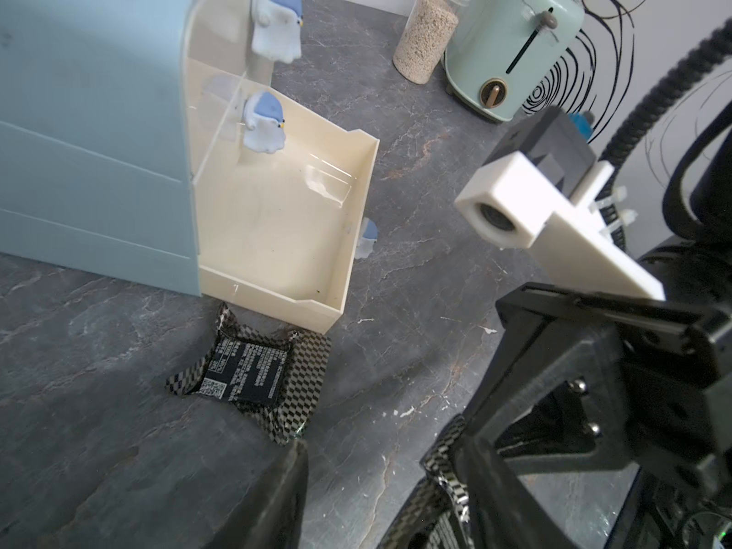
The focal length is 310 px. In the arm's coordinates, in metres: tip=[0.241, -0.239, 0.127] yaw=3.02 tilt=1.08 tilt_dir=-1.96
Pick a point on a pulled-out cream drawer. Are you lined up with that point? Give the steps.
Pulled-out cream drawer: at (363, 200)
Going straight down, the gripper lands at: (297, 464)
Error right in the picture ≈ 0.015 m
Error up in the picture ≈ 0.168 m
Picture right, in the arm's axes = (cos(yaw), sin(yaw)) = (cos(3.02), sin(3.02)) = (-0.993, 0.121)
Picture up, in the arm's axes = (-sin(yaw), cos(yaw)) = (-0.121, -0.993)
Move = error right · picture right + error up · picture up = 0.015 · (-0.993, 0.121) + 0.168 · (-0.121, -0.993) = (-0.035, -0.165) m
Goal = tip + move = (0.241, -0.239) + (-0.035, -0.165) = (0.206, -0.404) m
Distance to move = √((-0.035)² + (-0.165)²) = 0.169 m
Lined up (within 0.02 m)? 0.169 ≥ 0.02, so no
